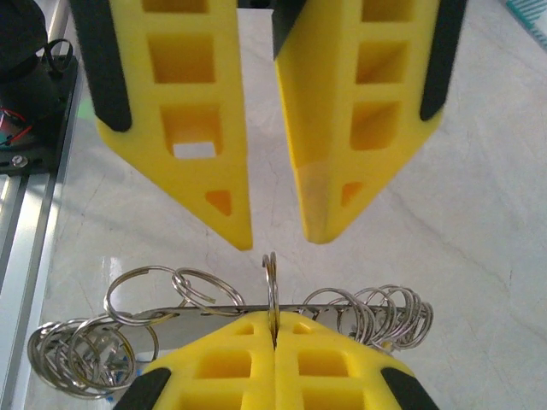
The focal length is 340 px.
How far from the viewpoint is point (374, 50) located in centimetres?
6.6

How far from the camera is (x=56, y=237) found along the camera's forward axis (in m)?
0.333

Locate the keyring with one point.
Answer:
(271, 278)

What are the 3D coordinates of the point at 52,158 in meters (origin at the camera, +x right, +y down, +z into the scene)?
(-0.242, -0.053, 0.372)

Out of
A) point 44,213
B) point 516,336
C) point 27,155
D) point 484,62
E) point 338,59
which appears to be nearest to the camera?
point 338,59

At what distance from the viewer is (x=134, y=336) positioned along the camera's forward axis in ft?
0.387

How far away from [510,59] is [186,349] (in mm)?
650

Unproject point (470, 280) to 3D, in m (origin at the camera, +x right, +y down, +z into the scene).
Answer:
(0.199, 0.074, 0.329)

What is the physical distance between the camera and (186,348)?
0.072m

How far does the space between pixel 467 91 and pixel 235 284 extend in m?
0.423

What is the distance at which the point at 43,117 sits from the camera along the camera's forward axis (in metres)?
0.395

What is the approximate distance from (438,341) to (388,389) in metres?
0.290

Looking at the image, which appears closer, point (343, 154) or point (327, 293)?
point (343, 154)

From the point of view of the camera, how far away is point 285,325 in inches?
3.22

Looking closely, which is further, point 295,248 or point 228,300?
point 295,248

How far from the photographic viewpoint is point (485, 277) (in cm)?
33.2

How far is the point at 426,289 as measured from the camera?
322 mm

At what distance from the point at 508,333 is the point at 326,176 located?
333mm
